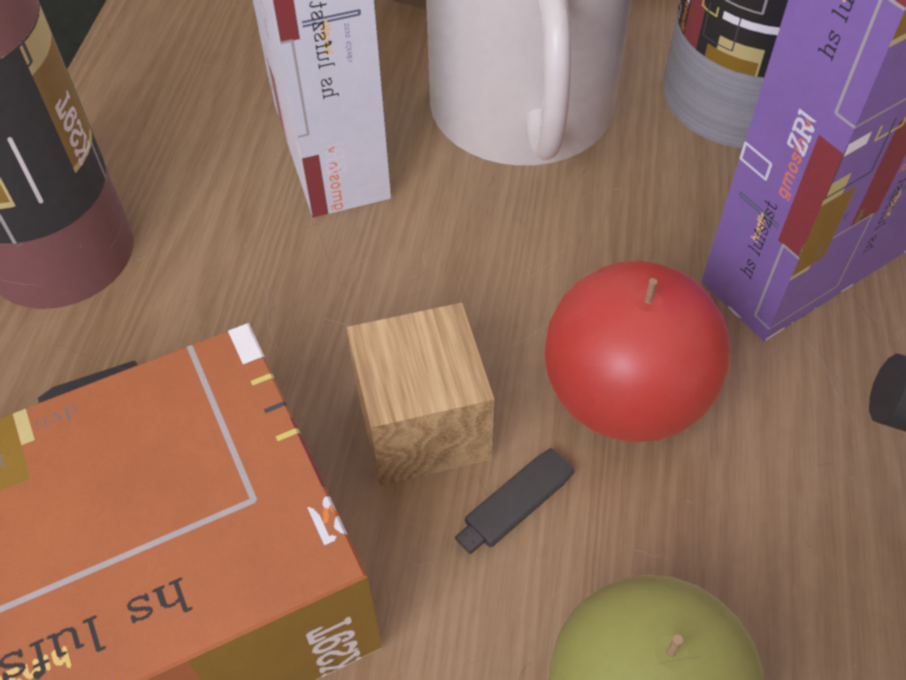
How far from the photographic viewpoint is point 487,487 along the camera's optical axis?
0.35 m

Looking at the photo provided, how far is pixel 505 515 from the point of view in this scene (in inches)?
13.49

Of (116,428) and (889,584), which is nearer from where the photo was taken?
(116,428)

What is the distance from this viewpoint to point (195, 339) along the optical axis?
39.3cm

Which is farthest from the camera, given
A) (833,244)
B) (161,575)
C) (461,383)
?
(833,244)

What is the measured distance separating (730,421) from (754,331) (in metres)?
0.04

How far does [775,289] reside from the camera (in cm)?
36.7

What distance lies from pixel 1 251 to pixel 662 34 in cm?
31.9

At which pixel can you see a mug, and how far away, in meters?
(509,70), 0.403 meters

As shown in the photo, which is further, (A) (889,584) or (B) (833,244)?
(B) (833,244)

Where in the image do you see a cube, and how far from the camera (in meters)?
[422, 393], 0.329 meters

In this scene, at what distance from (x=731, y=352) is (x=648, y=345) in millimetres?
79

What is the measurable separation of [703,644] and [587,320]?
0.359 feet

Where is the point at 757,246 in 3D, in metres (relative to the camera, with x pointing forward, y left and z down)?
(0.364, -0.110, -0.034)

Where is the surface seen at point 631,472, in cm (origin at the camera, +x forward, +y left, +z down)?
(35.8, -6.3, 4.7)

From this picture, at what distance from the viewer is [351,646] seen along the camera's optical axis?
0.31 metres

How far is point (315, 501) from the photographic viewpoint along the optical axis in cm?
28.5

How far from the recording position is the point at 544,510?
349 mm

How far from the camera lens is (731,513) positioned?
34.8 cm
